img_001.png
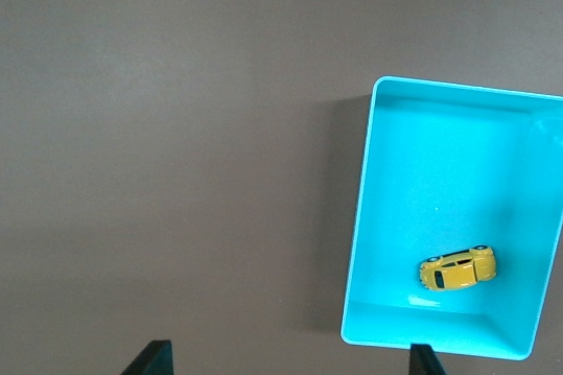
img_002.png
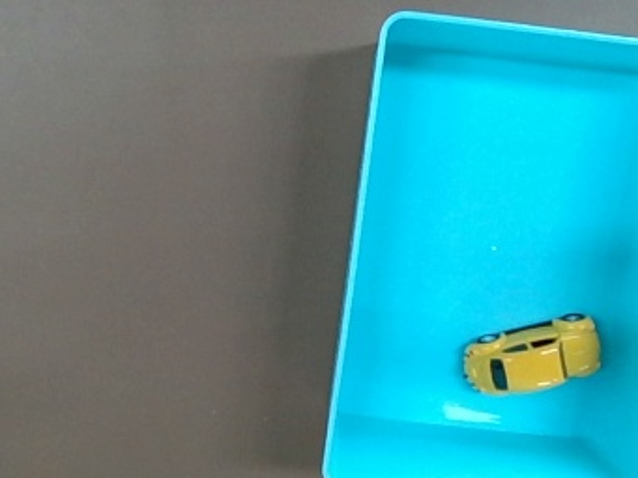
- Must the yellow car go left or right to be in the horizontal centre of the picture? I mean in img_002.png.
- left
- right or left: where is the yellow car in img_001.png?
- right
